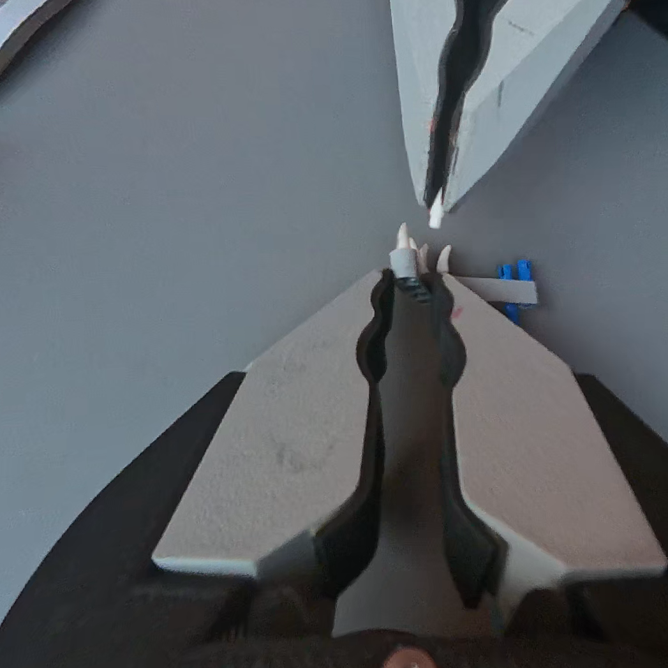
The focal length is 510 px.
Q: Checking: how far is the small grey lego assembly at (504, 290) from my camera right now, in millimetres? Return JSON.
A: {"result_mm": 163}
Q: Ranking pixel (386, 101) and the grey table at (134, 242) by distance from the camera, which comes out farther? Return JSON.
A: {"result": "pixel (386, 101)"}
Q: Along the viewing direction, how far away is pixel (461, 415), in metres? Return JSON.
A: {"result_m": 0.084}
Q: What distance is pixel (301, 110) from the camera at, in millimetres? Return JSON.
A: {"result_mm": 167}
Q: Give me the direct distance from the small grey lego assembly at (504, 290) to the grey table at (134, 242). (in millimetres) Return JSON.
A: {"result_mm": 110}
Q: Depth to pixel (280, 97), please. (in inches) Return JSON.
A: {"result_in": 6.5}
